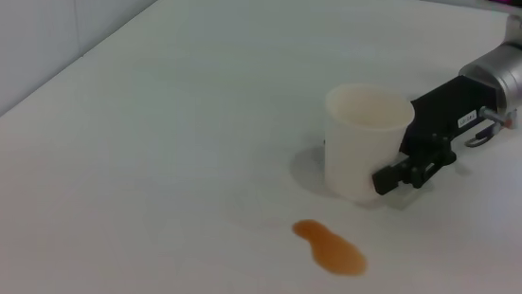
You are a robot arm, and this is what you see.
Q: Determine whether the white paper cup is narrower than 0.03 m.
[a] Yes
[b] No
A: b
Q: The white paper cup — depth?
[a] 0.231 m
[b] 2.354 m
[c] 1.086 m
[d] 0.501 m
A: d
Q: The white paper cup: how long?
[a] 0.043 m
[b] 0.064 m
[c] 0.097 m
A: c
